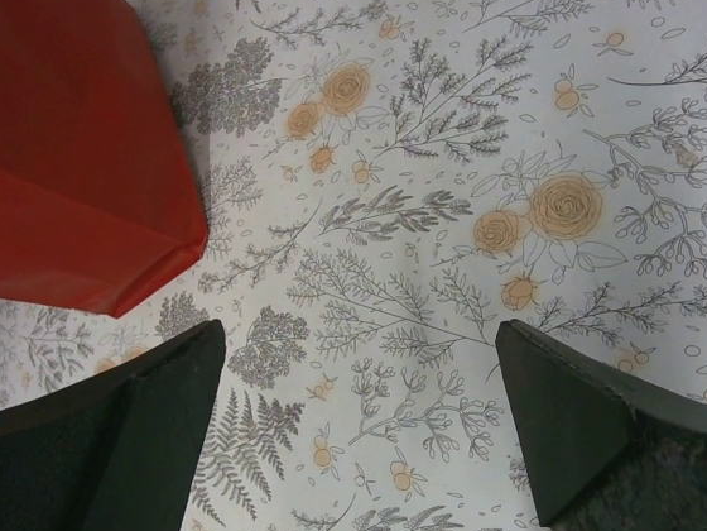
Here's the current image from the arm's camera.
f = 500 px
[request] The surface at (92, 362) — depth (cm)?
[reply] 45.1
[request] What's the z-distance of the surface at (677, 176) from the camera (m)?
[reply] 0.258
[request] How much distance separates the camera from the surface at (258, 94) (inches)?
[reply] 16.1
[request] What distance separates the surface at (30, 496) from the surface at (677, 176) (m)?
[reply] 0.299
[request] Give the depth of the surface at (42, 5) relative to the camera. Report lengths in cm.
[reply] 29.4
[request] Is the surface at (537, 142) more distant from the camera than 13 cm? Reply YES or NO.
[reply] YES
